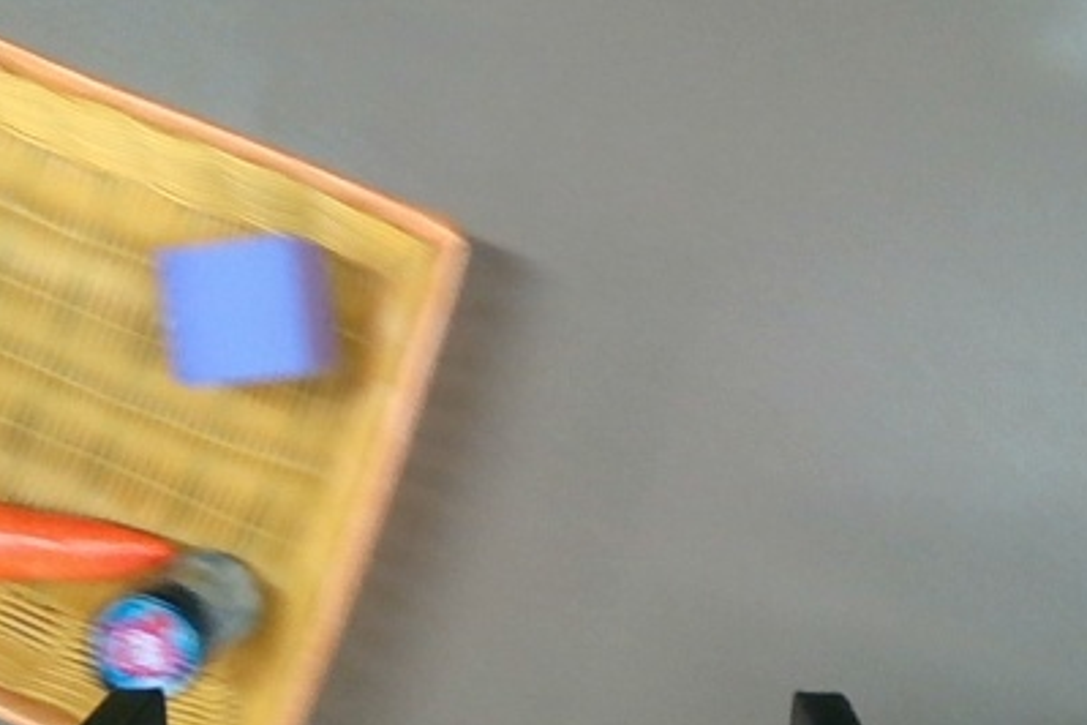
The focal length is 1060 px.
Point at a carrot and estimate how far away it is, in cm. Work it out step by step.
Position in the image: (6, 535)
Opposite edges: (20, 582), (22, 508)
Size in pixels = sqrt((22 - 20)^2 + (582 - 508)^2) = 74 px
Real size ≈ 3.5 cm
Depth = focal length * real size / size in pixels = 1060 * 3.5 / 74 = 50.1 cm
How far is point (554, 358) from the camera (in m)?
0.525
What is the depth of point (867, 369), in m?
0.523
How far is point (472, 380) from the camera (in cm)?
52.6
